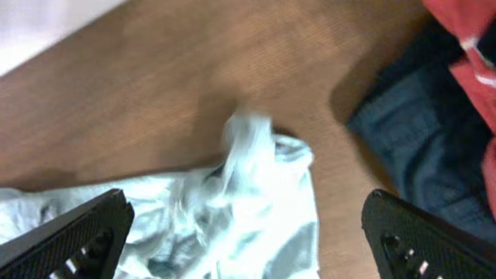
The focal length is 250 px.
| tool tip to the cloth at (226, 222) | 4.9 inches |
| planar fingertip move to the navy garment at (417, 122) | right by 4.9 inches and up by 0.2 inches |
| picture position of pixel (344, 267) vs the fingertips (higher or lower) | lower |
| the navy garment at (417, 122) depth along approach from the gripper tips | 4.0 inches |
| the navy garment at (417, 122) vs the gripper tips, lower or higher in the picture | higher |
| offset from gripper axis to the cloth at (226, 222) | left by 0.7 inches and down by 3.2 inches |
